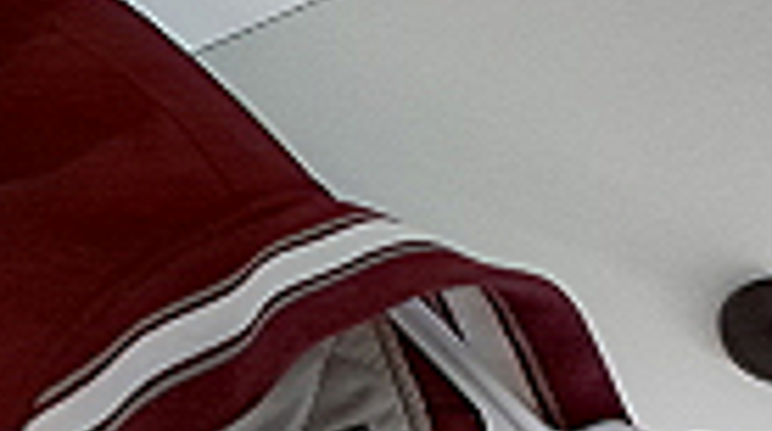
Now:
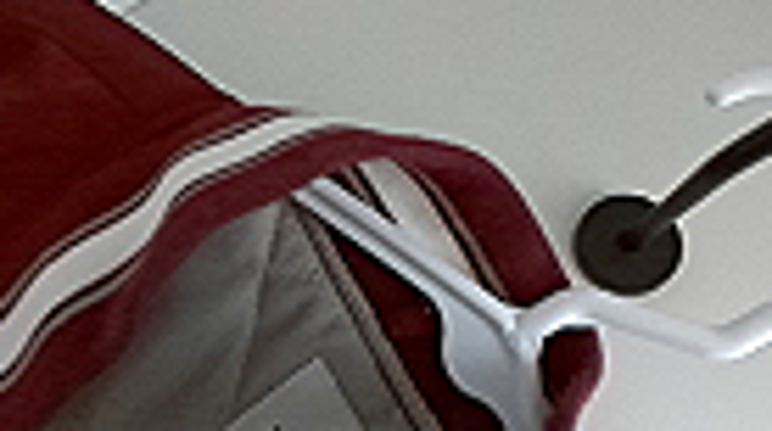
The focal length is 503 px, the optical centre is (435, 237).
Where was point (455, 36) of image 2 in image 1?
[624, 79]
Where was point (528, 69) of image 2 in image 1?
[697, 126]
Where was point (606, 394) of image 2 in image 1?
out of view
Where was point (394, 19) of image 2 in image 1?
[562, 52]
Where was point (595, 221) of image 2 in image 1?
[748, 300]
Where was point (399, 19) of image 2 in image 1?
[568, 53]
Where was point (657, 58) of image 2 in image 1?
out of view
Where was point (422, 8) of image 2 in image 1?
[593, 45]
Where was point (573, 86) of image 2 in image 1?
[744, 152]
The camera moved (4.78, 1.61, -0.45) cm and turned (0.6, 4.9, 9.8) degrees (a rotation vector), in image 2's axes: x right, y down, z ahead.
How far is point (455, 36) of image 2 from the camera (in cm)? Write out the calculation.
Same point in image 1: (624, 79)
Lens distortion: small
With the camera's turn undone = (624, 79) rotated by (-0.6, -4.9, -9.8) degrees = (548, 63)
Parallax in x = 548 − 455 = 93 px
Pixels from centre = 548 − 435 = 113 px
Depth = (focal length × move right − pixels from centre × move ahead) / parallax = (503 × 4.78 − 113 × (-0.45)) / 93 = (2404.34 − (-50.85)) / 93 = 2455.19 / 93 = 26.4 cm
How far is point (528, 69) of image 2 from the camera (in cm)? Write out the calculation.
Same point in image 1: (697, 126)
Lens distortion: small
With the camera's turn undone = (697, 126) rotated by (-0.6, -4.9, -9.8) degrees = (623, 98)
Parallax in x = 623 − 528 = 95 px
Pixels from centre = 623 − 435 = 188 px
Depth = (focal length × move right − pixels from centre × move ahead) / parallax = (503 × 4.78 − 188 × (-0.45)) / 95 = (2404.34 − (-84.6)) / 95 = 2488.94 / 95 = 26.2 cm
